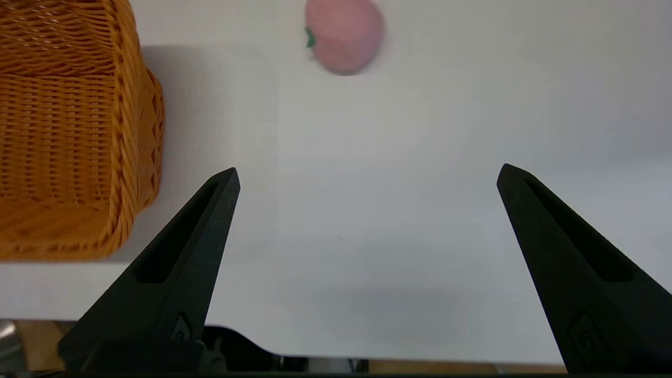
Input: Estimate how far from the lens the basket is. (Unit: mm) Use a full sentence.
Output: The distance from the camera to the basket comes out to 360 mm.
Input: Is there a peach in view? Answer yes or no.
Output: Yes
